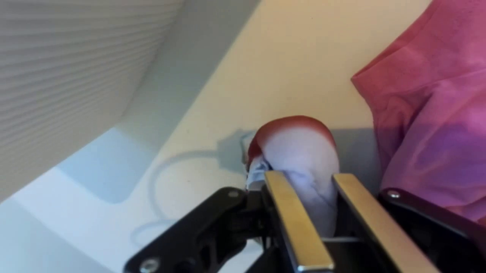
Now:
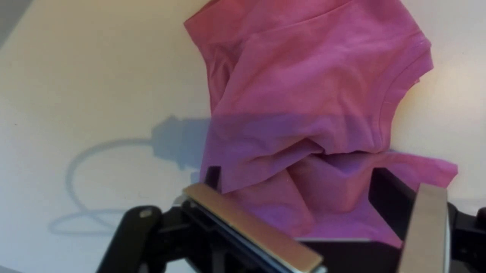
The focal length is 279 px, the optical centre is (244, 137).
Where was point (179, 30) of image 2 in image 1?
[345, 86]
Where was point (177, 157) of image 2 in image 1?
hidden
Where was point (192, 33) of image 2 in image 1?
[361, 86]
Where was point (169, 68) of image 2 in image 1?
[332, 121]
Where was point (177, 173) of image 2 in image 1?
hidden
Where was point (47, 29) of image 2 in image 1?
[220, 101]
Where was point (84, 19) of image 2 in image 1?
[253, 88]
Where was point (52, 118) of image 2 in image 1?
[218, 176]
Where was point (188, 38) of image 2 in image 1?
[355, 92]
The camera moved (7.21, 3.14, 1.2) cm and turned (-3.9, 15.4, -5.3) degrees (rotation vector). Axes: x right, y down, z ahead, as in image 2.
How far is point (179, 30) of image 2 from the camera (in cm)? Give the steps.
Same point in image 1: (345, 86)
Lens distortion: small
Corrected for the turn = (345, 86) rotated by (3.9, -15.4, 5.3) degrees = (272, 75)
Parallax in x = 272 - 179 = 93 px
Pixels from centre = 272 - 244 = 28 px
Depth = (focal length * move right - pixels from centre * move ahead) / parallax = (279 * 7.21 - 28 * 1.2) / 93 = (2011.59 - 33.6) / 93 = 1977.99 / 93 = 21.3 cm
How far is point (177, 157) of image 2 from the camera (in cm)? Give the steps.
Same point in image 1: hidden, so can't triangulate
Depth ≈ 26.5 cm
